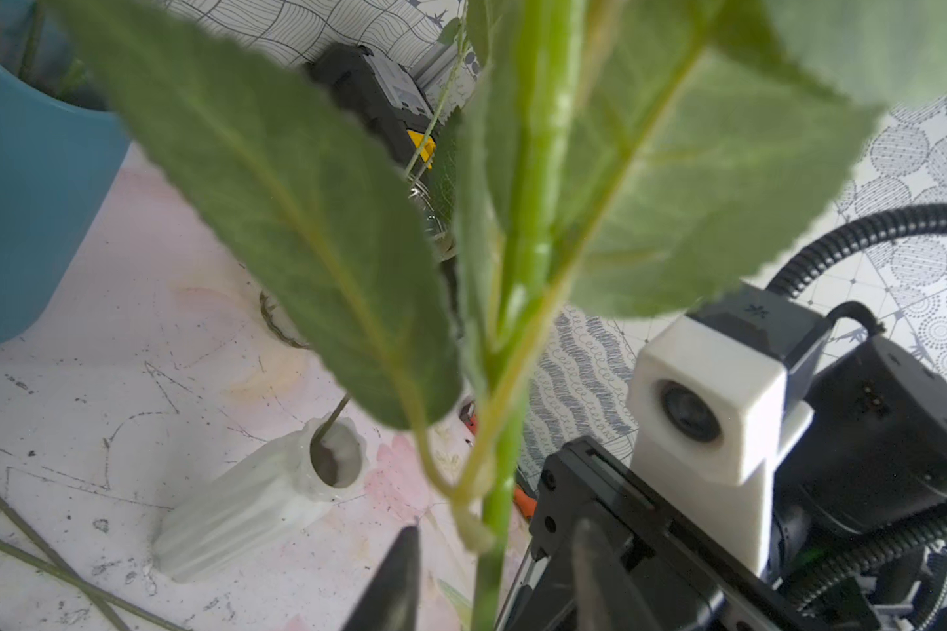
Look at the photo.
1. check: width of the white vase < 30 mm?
Nope.
